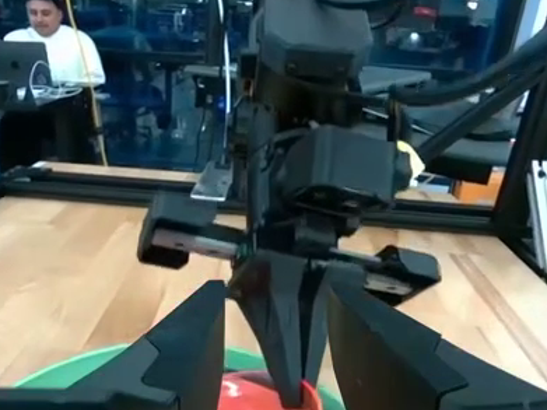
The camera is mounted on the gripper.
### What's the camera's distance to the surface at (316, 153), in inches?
9.3 inches

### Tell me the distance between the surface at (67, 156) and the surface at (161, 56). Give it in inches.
47.4 inches

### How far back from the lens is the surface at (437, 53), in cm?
353.7 centimeters

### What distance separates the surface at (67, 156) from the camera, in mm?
2012 millimeters

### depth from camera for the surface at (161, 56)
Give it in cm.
293.6 centimeters

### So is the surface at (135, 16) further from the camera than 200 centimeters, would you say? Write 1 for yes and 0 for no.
1

